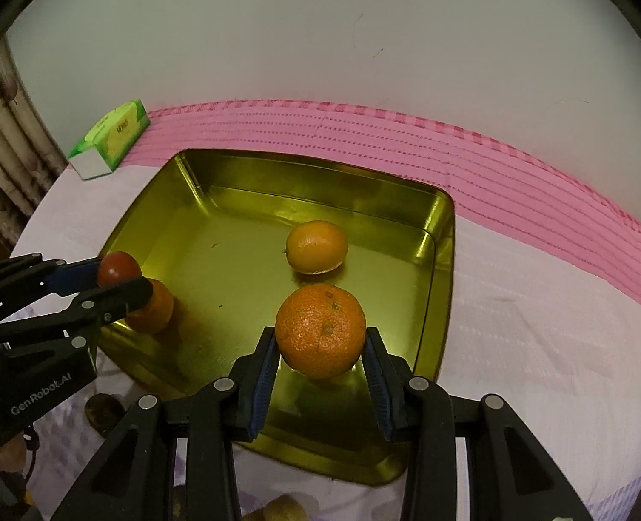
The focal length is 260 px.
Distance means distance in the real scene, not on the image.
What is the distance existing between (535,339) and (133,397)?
31.0 cm

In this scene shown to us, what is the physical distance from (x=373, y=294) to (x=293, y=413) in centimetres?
9.3

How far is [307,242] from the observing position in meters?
0.161

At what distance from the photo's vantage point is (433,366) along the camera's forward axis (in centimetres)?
10.8

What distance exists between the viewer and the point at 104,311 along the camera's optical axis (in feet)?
0.304

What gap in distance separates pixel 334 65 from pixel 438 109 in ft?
0.455

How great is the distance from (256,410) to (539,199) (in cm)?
31.8

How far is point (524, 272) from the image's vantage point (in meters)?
0.172

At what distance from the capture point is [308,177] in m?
0.191

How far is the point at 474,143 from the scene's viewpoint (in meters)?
0.253

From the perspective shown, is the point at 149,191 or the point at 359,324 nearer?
the point at 359,324

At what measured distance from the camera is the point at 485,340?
0.150 meters

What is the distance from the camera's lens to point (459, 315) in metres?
0.160

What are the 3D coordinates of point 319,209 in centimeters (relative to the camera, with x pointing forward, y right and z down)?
(21.1, -0.1, -4.1)

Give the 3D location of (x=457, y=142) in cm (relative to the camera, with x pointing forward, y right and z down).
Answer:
(25.4, 15.9, -13.9)

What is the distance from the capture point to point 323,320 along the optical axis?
101mm

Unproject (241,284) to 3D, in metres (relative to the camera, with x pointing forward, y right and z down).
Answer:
(0.183, -0.057, 0.017)

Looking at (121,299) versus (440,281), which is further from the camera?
(440,281)

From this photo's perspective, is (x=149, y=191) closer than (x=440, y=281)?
No

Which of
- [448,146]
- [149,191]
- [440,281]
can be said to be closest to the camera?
[440,281]

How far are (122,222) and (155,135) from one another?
0.252 metres

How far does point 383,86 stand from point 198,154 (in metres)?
0.228

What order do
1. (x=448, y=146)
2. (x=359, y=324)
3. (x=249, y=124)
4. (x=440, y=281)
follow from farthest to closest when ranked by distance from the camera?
(x=249, y=124) → (x=448, y=146) → (x=440, y=281) → (x=359, y=324)
